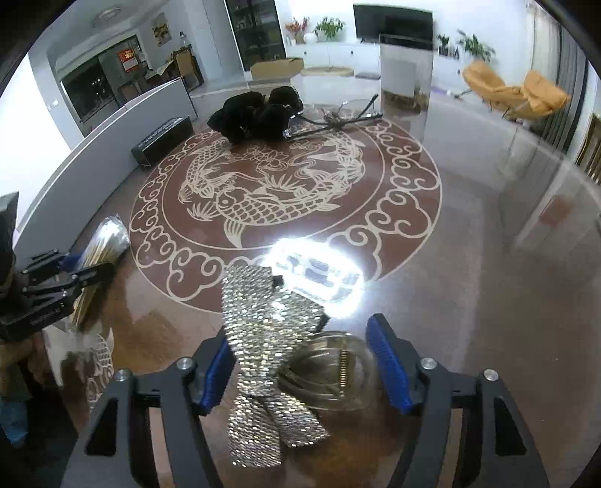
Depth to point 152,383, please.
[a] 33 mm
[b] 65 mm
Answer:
b
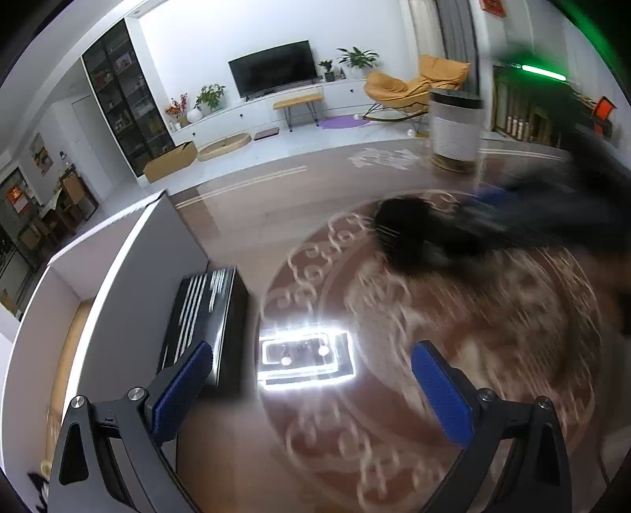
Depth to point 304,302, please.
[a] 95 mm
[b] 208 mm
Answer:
b
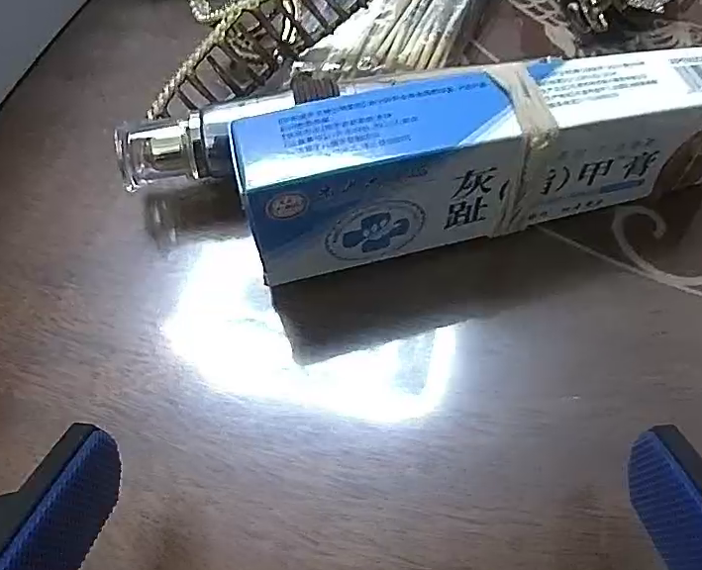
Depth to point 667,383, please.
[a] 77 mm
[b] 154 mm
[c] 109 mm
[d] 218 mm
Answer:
b
